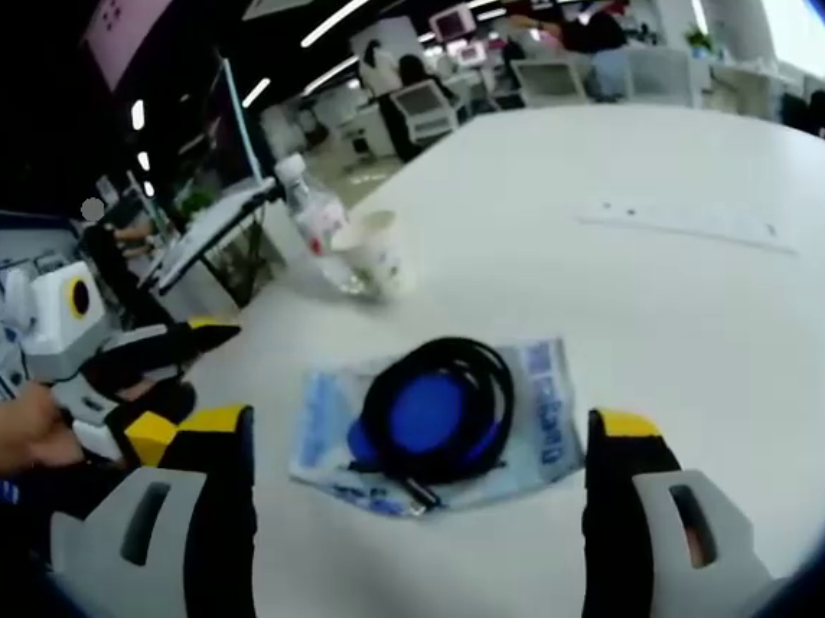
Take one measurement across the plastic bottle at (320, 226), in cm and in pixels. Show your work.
Physical span ~ 5.4 cm
Edges: (301, 236), (345, 214)
Span in the image = sqrt((345 - 301)**2 + (236 - 214)**2) = 49 px
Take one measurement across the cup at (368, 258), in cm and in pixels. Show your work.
Physical span ~ 9.0 cm
Edges: (360, 217), (377, 296)
Span in the image = sqrt((377 - 360)**2 + (296 - 217)**2) = 81 px
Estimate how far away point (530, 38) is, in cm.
134.0
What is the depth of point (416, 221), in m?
0.462
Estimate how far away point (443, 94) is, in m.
2.238
